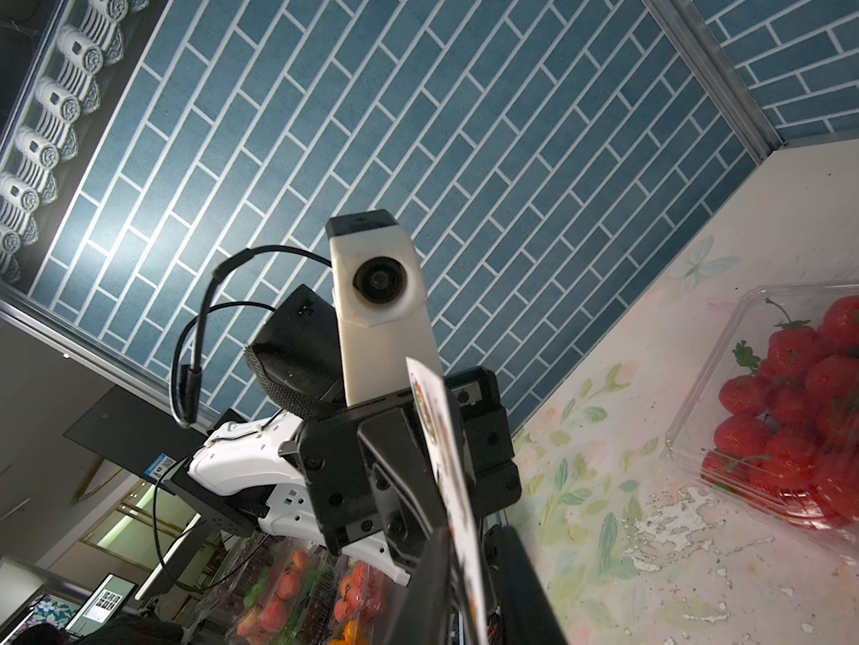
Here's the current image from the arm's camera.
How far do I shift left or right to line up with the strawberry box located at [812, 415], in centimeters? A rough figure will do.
27 to the right
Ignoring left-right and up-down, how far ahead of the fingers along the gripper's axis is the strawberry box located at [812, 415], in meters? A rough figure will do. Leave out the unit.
0.17
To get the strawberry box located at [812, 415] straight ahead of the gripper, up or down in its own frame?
down
